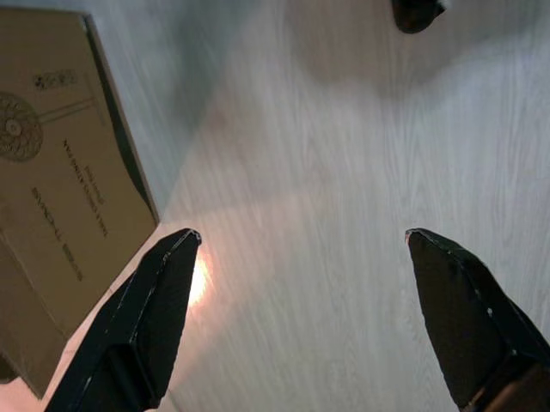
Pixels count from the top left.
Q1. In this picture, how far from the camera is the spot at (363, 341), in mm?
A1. 830 millimetres

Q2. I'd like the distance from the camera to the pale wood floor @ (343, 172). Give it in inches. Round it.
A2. 25 inches

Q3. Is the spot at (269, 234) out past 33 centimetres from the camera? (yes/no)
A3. yes

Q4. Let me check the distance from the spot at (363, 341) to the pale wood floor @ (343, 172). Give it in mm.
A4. 433 millimetres

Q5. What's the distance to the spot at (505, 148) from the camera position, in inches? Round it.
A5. 23 inches

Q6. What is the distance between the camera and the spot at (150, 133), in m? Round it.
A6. 0.65 metres

